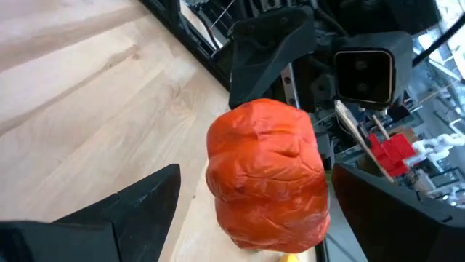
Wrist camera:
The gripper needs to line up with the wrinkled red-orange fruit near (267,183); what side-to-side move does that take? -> Probably 0.3 cm to the right.
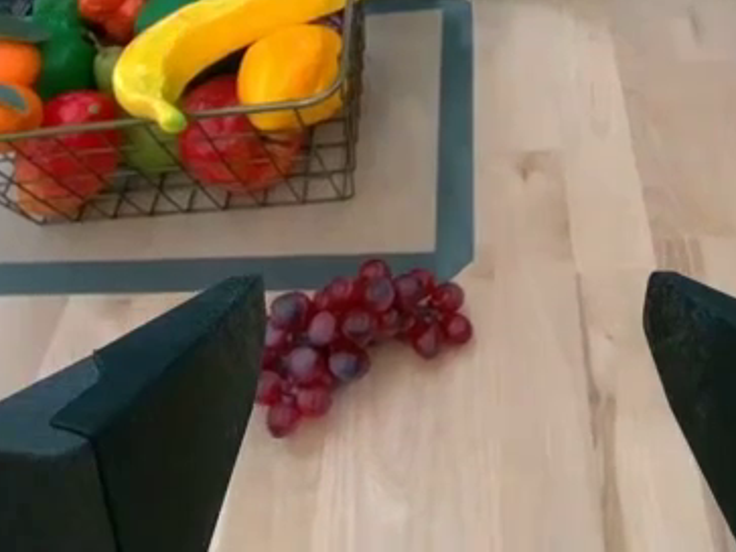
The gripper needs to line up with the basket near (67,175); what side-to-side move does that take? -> Probably 22.0 cm to the left.
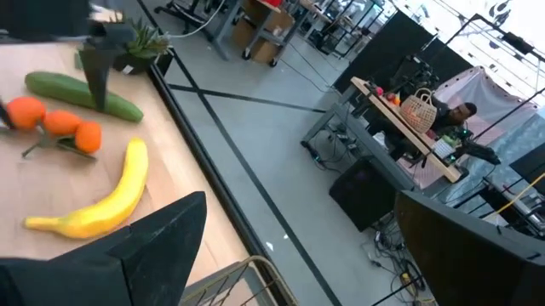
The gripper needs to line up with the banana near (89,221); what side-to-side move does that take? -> Probably 22.1 cm to the left.
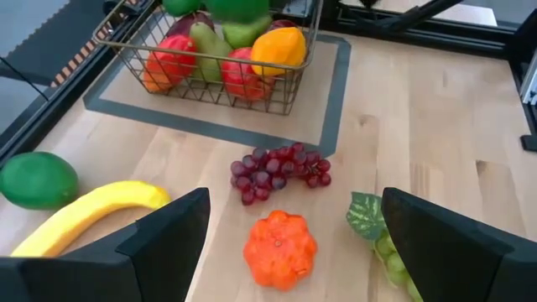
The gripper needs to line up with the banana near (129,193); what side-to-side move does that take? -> Probably 18.1 cm to the left.
